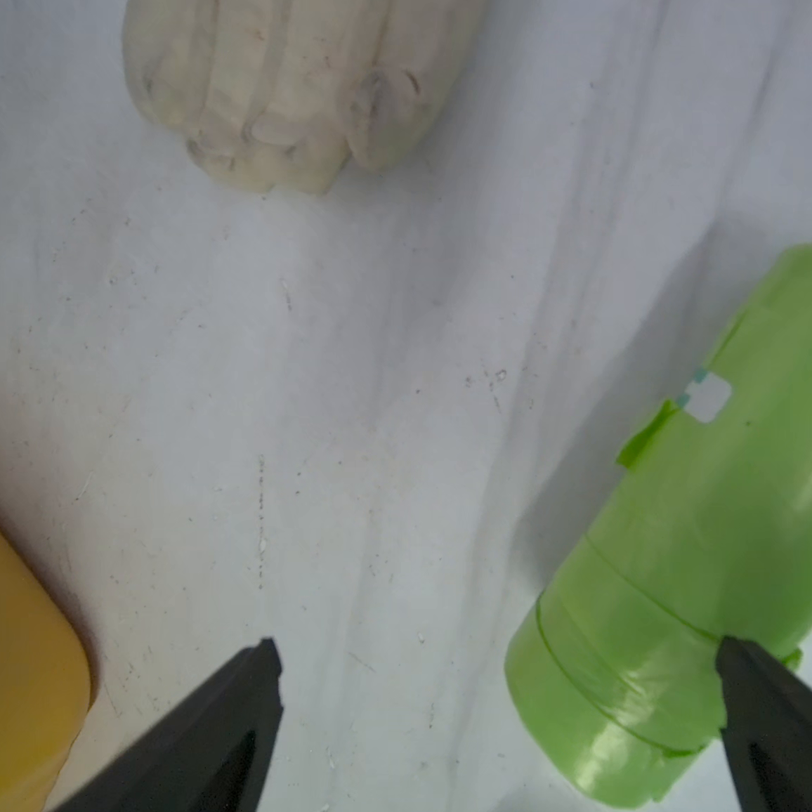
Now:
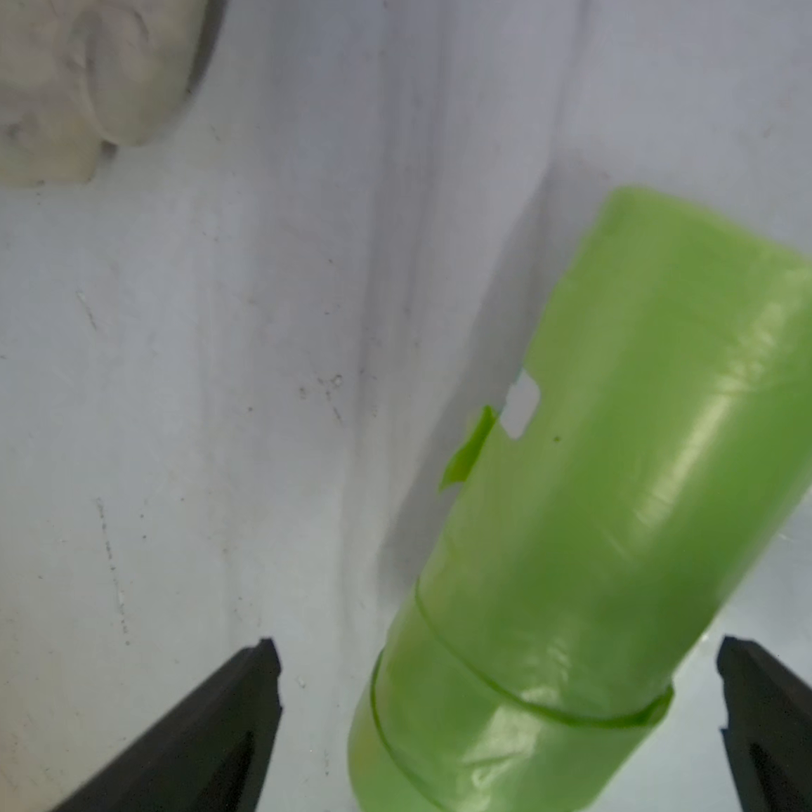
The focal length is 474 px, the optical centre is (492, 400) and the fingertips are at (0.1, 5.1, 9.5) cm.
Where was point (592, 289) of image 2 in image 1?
[782, 314]
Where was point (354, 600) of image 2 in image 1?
[485, 566]
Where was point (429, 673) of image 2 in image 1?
[606, 598]
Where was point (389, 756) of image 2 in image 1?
[559, 669]
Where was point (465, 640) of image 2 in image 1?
[644, 575]
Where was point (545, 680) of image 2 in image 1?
[714, 614]
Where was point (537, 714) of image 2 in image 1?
[706, 642]
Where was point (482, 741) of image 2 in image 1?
[653, 660]
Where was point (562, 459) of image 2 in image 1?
[745, 440]
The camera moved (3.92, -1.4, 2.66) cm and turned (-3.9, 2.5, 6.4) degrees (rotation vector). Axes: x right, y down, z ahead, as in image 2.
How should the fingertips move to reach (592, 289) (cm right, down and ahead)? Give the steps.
In image 1: (782, 314)
Lens distortion: small
Without the rotation = (782, 314) rotated by (3.9, -2.5, -6.4) degrees = (746, 252)
Parallax in x = 746 - 592 = 154 px
Pixels from centre = 746 - 492 = 254 px
Depth = (focal length * move right - pixels from centre * move ahead) / parallax = (474 * 3.92 - 254 * 2.66) / 154 = (1858.08 - 675.64) / 154 = 1182.44 / 154 = 7.7 cm
Right of the camera = (x - centre x) * depth / focal length = (592 - 492) * 7.7 / 474 = 1.6 cm
Down from the camera = (y - centre y) * depth / focal length = (289 - 400) * 7.7 / 474 = -1.8 cm
From the fingertips = (right, down, depth) - fingertips = (1.6, -1.8, 7.7) - (0.1, 5.1, 9.5) = (1.5, -6.9, -1.8) cm
Between the fingers? no
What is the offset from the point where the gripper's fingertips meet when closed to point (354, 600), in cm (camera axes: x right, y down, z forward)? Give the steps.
In image 1: (485, 566)
Lens distortion: small
Without the rotation = (485, 566) rotated by (3.9, -2.5, -6.4) degrees = (481, 532)
Parallax in x = 481 - 354 = 127 px
Pixels from centre = 481 - 492 = -11 px
Depth = (focal length * move right - pixels from centre * move ahead) / parallax = (474 * 3.92 - (-11) * 2.66) / 127 = (1858.08 - (-29.26)) / 127 = 1887.34 / 127 = 14.9 cm
Right of the camera ~ -4.3 cm
Down from the camera ~ 5.9 cm
From the fingertips = (right, down, depth) - fingertips = (-4.3, 5.9, 14.9) - (0.1, 5.1, 9.5) = (-4.4, 0.8, 5.4) cm
Between the fingers? no
